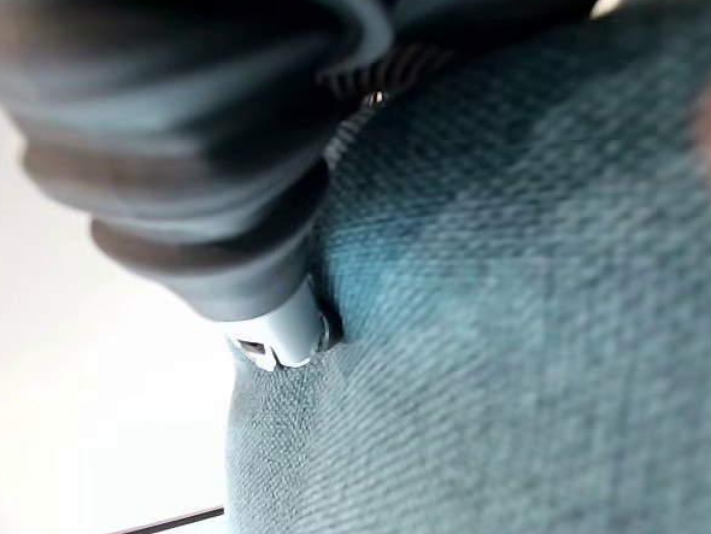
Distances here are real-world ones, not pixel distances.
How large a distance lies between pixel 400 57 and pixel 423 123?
0.043ft

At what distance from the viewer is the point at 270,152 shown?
60mm

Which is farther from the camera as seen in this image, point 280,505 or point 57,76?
point 280,505

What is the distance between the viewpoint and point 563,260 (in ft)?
0.209

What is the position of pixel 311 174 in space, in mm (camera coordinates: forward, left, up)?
(74, 8, 18)

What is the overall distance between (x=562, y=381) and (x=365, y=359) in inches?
1.80

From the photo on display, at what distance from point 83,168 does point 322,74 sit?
4.0 centimetres

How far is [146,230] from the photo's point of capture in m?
0.061

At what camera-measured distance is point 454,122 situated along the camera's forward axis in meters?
0.079

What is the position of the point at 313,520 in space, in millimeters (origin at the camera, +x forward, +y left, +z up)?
(102, 12, -71)

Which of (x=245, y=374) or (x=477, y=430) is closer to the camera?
(x=477, y=430)

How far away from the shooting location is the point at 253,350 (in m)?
0.096

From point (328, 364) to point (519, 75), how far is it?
8.1 cm

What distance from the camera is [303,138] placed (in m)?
0.065

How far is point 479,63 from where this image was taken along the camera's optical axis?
0.079 m

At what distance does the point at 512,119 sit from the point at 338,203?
1.66 inches

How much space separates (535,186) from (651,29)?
0.026m

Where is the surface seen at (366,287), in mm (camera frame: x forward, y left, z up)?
(93, -3, -5)

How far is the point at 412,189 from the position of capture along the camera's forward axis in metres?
0.084

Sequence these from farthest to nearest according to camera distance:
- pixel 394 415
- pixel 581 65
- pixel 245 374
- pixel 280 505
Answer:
pixel 245 374 > pixel 280 505 > pixel 394 415 > pixel 581 65

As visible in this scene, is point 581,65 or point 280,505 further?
point 280,505

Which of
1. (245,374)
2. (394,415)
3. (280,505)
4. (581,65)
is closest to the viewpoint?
(581,65)

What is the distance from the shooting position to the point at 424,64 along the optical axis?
0.269ft
